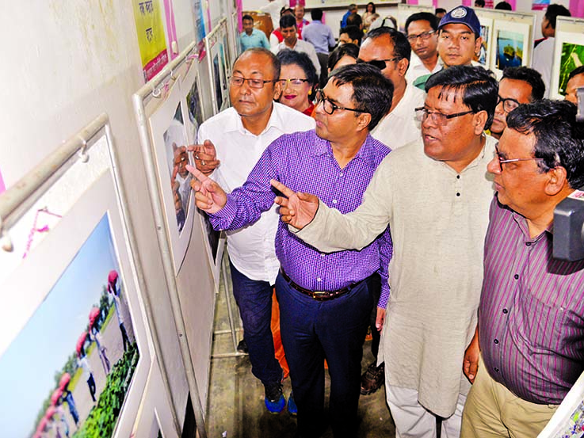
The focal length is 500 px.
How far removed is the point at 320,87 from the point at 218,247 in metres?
2.42

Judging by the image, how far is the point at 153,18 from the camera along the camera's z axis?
1738 mm

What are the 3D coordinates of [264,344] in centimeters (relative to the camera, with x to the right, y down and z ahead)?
(-16, 71, 282)

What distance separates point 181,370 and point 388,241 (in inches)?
41.8

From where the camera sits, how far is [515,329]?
174 centimetres

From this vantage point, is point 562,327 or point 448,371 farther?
point 448,371

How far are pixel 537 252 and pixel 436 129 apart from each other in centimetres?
60

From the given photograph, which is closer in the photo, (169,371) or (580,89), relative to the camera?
(580,89)

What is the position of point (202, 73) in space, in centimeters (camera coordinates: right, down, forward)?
(-56, -92, 317)

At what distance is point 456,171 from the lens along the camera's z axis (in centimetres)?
195

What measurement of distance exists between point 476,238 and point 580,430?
2.52 feet

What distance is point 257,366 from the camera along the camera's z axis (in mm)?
2879

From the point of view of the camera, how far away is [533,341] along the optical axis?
168 centimetres

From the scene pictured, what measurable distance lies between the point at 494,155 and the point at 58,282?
1.46 metres

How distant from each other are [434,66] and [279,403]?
320 centimetres

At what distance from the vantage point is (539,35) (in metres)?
9.15

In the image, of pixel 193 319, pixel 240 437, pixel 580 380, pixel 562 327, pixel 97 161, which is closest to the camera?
pixel 97 161

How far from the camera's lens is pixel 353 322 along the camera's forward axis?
2339mm

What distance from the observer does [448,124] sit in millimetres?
1911

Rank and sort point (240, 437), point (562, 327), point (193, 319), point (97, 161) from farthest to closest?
point (240, 437)
point (193, 319)
point (562, 327)
point (97, 161)

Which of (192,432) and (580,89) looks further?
(192,432)

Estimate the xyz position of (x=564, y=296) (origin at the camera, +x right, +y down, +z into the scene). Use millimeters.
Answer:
(866, 247, 1570)

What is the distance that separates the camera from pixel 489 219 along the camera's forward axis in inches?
74.6
